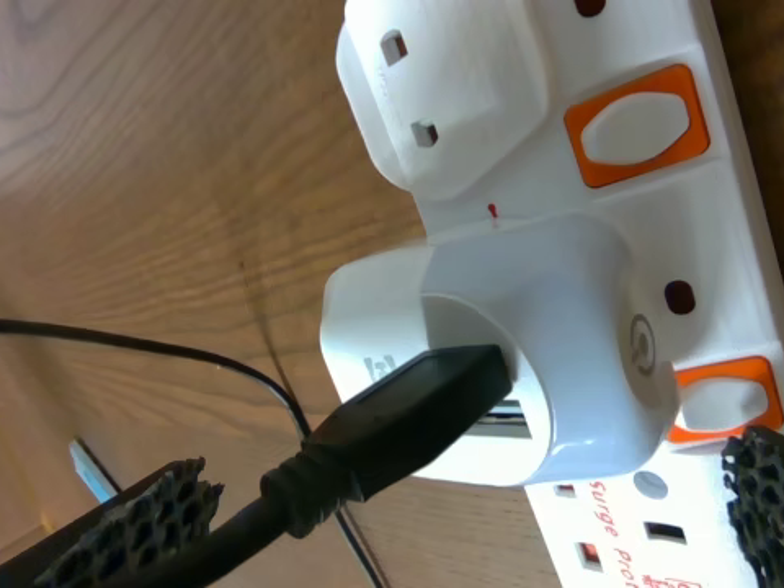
[INFO] gripper tip distance to the white adapter @ <544, 108>: 0.069 m
